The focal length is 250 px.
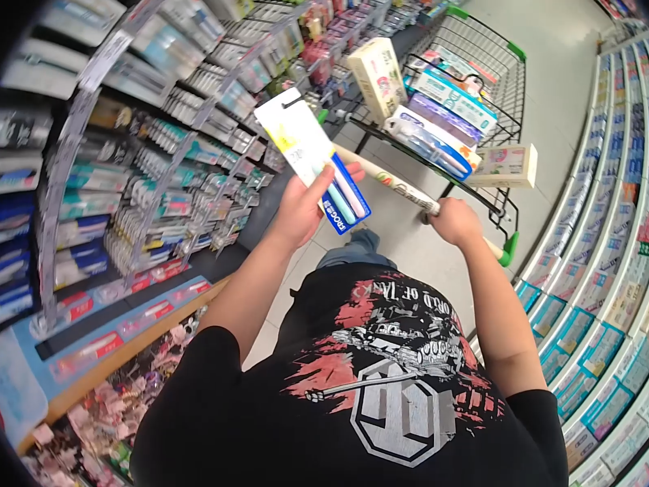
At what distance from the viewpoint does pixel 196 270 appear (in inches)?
34.99

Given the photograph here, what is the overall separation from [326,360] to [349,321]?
4.12 inches

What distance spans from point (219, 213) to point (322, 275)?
0.57m

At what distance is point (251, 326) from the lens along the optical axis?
1.165 feet

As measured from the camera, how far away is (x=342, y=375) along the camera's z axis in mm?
204

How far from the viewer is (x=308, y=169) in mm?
354

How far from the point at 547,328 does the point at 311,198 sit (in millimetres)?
1292

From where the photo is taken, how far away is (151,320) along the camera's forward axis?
533 millimetres

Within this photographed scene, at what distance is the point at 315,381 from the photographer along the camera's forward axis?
194 mm

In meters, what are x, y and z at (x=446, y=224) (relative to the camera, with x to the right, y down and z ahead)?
(0.227, -0.037, 0.429)

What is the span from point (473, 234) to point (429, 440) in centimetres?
34.9

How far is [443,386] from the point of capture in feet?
0.69

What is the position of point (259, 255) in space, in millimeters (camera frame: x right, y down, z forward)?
(-92, 17, 346)

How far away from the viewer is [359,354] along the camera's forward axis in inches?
9.36

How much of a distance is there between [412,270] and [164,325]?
3.990 feet

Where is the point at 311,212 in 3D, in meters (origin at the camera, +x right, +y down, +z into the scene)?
(-0.019, -0.042, 0.345)

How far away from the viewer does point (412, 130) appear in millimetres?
499

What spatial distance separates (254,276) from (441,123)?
1.769ft
